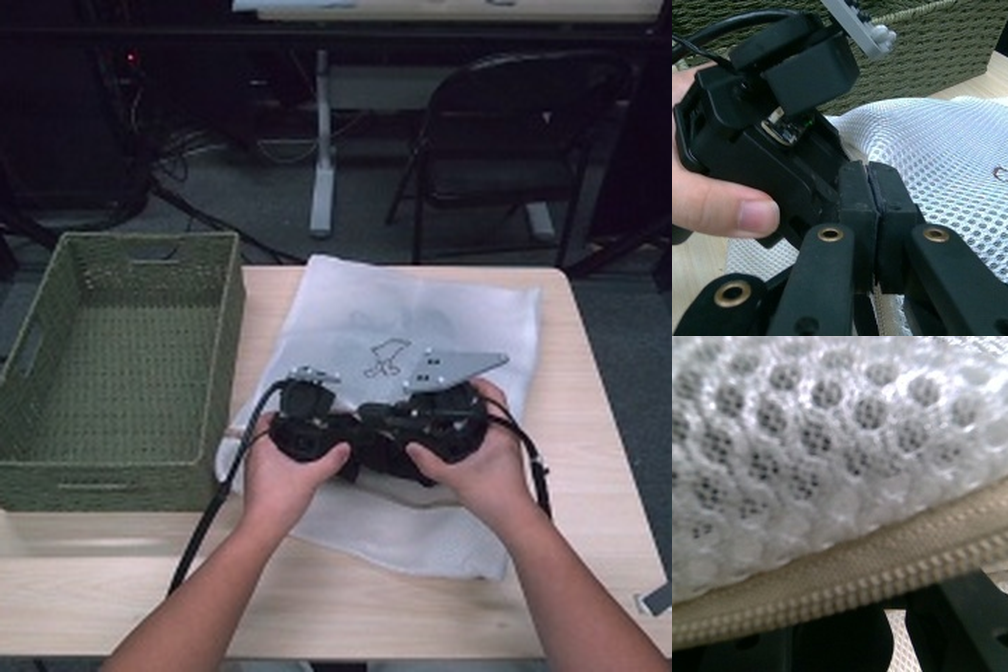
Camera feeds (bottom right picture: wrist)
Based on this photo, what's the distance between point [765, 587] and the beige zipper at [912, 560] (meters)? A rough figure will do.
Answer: 0.03 meters
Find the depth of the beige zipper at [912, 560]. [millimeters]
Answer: 58 millimeters
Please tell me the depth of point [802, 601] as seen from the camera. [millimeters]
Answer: 58 millimeters
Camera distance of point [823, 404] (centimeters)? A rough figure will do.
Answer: 6 centimeters
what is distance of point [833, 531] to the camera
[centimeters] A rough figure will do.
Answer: 6 centimeters
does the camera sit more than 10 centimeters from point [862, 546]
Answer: no
